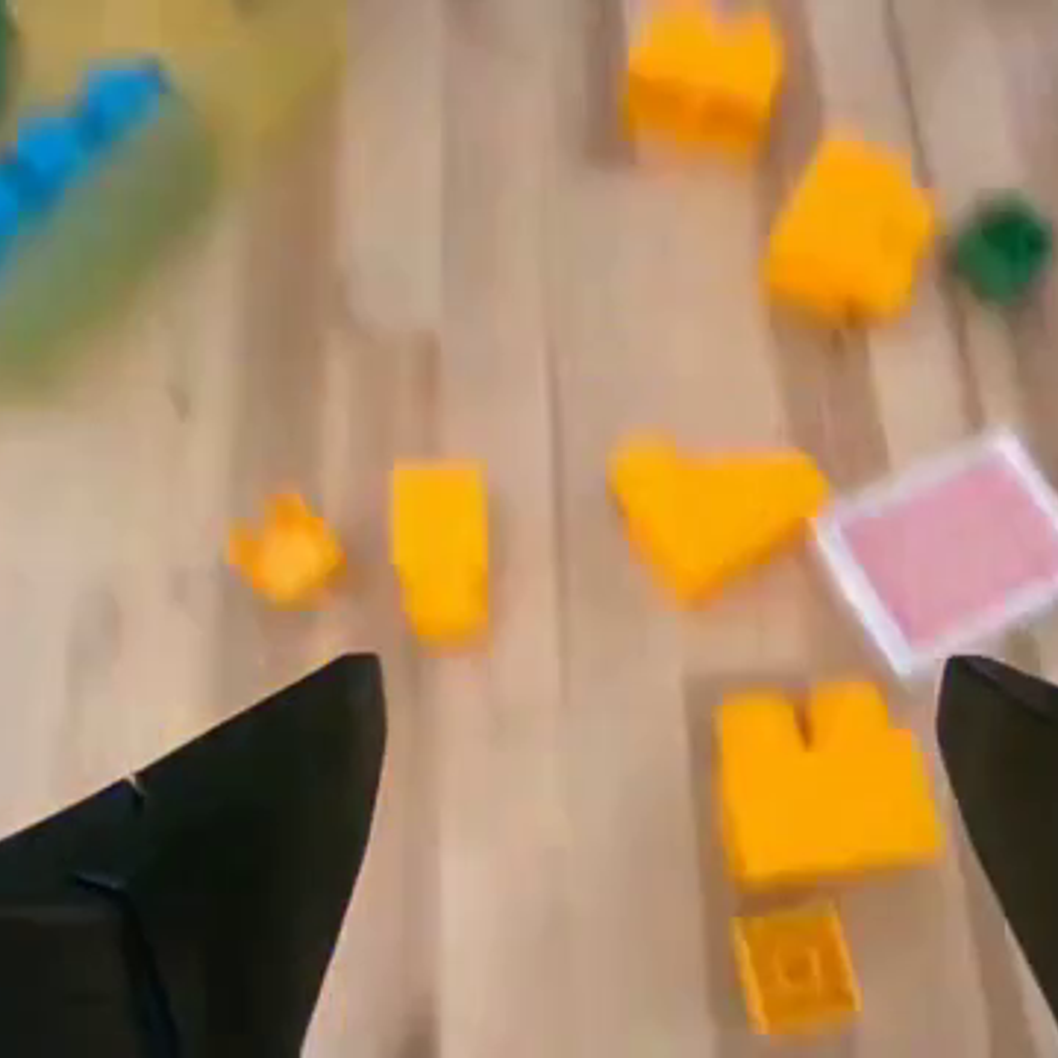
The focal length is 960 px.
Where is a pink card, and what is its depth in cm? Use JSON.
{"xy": [956, 551], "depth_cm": 34.9}
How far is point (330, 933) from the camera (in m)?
0.090
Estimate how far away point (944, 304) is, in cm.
40.4
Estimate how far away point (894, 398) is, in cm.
38.7
